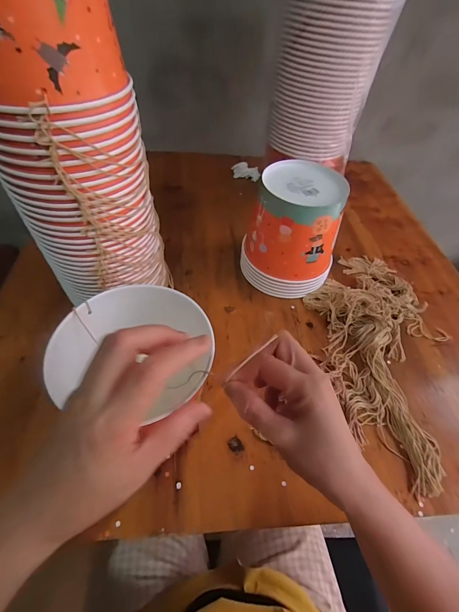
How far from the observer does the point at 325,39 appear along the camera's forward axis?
0.450 metres

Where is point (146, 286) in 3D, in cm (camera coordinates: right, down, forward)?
(-9.7, -2.3, 34.7)

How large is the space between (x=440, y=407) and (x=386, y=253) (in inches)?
12.88

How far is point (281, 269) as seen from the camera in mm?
482

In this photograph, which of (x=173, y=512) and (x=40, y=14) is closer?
(x=40, y=14)

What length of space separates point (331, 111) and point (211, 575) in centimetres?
72.5

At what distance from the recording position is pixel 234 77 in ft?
2.309

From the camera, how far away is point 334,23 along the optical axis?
0.432m

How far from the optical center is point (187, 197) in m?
0.700

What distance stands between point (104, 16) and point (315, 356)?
0.454 metres

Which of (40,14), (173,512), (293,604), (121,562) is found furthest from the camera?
(121,562)

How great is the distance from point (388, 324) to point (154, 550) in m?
0.489

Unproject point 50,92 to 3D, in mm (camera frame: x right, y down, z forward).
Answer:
(-151, -180, 252)

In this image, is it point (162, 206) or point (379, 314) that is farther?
point (162, 206)

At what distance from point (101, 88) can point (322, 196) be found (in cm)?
30.7

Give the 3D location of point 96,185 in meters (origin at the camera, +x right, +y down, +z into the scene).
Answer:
(-0.141, -0.128, 0.316)

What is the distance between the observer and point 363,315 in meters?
0.487

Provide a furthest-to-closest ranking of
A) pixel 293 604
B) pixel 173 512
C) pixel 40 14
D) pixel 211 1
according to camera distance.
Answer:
pixel 211 1, pixel 293 604, pixel 173 512, pixel 40 14

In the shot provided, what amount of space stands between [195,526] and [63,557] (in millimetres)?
381

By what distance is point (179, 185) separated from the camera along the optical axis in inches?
28.25

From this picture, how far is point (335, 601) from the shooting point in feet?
1.347

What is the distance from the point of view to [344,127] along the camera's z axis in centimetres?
52.9

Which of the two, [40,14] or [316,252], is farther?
[316,252]
